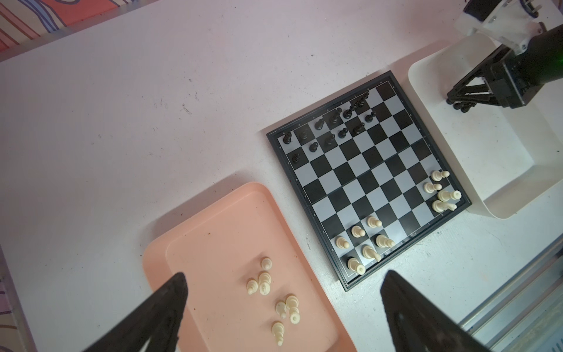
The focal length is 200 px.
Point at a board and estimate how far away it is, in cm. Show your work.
Position in the image: (362, 176)
Endpoints: (306, 212), (435, 145)
Span in the image = sqrt((435 - 306)^2 + (212 - 145)^2) = 145 px
Real span: about 24.5 cm
Distance from the camera = focal length * real span / span in the image = 200 * 24.5 / 145 = 33.8 cm
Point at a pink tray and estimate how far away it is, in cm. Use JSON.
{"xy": [215, 247], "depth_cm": 29.6}
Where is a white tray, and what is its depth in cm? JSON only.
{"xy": [501, 147], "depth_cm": 36.2}
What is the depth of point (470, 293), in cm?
31.8
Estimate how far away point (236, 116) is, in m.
0.336
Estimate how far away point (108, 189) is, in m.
0.302
